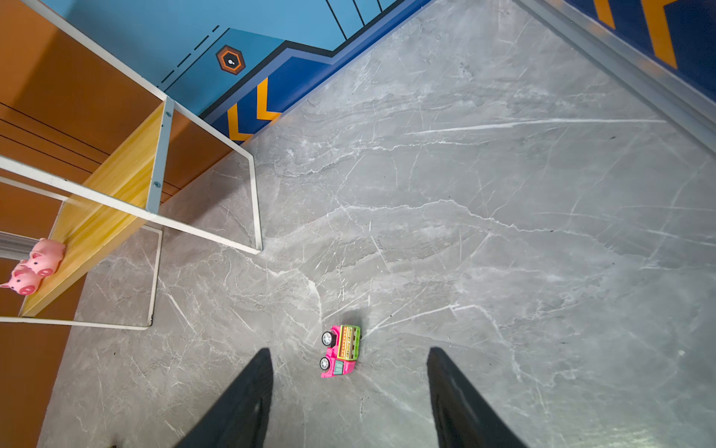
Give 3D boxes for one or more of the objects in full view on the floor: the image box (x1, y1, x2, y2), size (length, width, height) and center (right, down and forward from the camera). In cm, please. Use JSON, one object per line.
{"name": "pink toy truck", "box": [320, 325, 361, 378], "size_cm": [4.6, 3.4, 3.0], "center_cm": [-1.5, 12.3, 26.7]}

